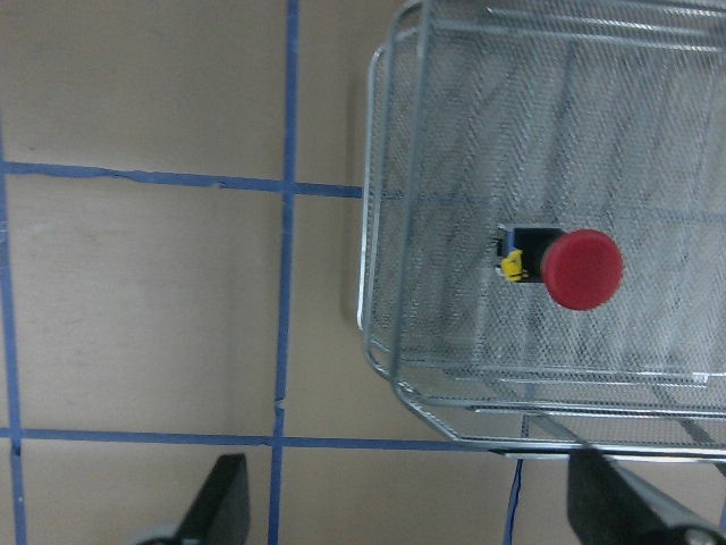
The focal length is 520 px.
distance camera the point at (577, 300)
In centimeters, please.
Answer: 24.6cm
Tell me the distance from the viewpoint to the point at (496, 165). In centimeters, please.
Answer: 45.0cm
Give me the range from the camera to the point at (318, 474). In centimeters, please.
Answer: 50.8cm
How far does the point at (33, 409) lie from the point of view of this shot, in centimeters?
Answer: 47.2cm
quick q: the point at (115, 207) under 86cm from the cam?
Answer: yes
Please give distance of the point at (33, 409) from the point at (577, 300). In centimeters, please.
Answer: 47.5cm
